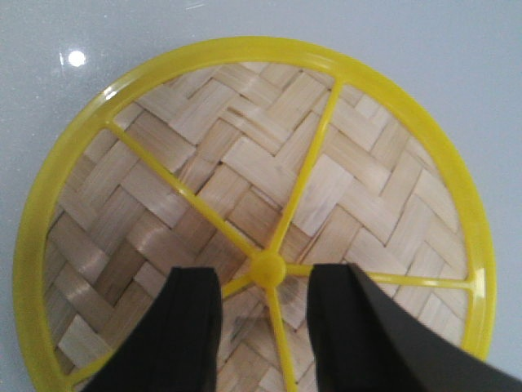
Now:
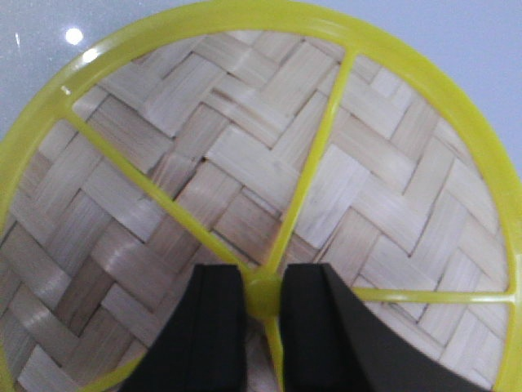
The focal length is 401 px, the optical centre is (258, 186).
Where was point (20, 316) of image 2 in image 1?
[64, 290]
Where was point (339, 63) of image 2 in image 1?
[330, 90]
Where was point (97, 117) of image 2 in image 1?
[134, 127]
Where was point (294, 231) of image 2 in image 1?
[291, 222]
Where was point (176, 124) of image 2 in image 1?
[199, 134]
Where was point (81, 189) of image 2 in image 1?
[119, 184]
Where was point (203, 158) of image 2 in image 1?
[220, 162]
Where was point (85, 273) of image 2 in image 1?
[121, 253]
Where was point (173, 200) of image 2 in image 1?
[195, 194]
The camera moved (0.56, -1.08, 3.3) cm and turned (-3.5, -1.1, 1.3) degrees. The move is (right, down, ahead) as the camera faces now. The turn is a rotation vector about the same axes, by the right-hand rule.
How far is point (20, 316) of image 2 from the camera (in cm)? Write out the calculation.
In image 1: (64, 290)
Lens distortion: small
Corrected for the turn = (64, 290) rotated by (3.5, 1.1, -1.3) degrees = (78, 268)
Parallax in x = 78 − 20 = 58 px
Pixels from centre = 78 − 258 = -180 px
Depth = (focal length × move right − pixels from centre × move ahead) ÷ parallax = (401 × 0.56 − (-180) × 3.3) ÷ 58 = (224.56 − (-594)) ÷ 58 = 818.56 ÷ 58 = 14.1 cm
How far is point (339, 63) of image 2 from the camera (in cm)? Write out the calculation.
In image 1: (330, 90)
Lens distortion: small
Corrected for the turn = (330, 90) rotated by (3.5, 1.1, -1.3) degrees = (337, 62)
Parallax in x = 337 − 339 = -2 px, too small to triangulate
Estimated depth ≈ 15.6 cm
